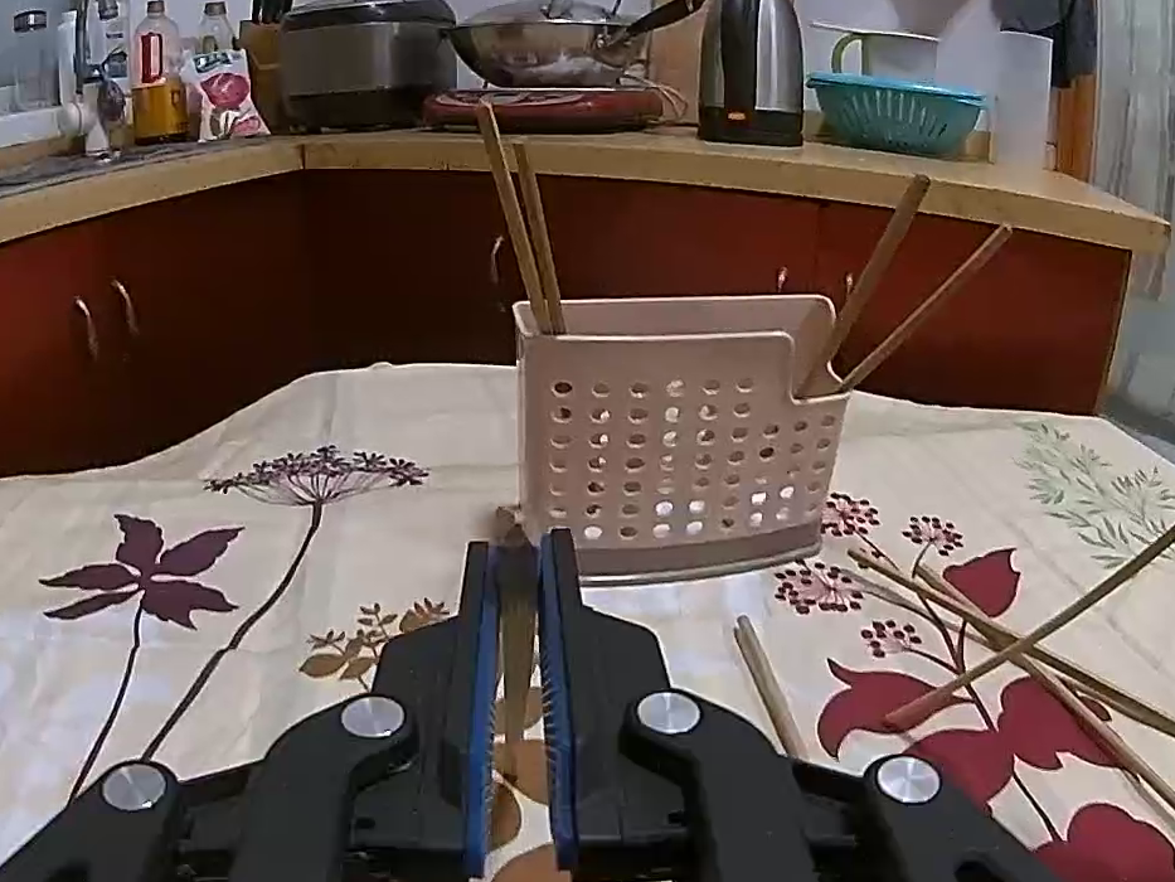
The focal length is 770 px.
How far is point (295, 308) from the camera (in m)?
1.120
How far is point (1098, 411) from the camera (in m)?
0.726
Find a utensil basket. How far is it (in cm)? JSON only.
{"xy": [668, 436], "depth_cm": 39.3}
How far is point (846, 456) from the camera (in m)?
0.556
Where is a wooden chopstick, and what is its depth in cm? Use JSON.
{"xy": [919, 185], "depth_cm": 30.0}
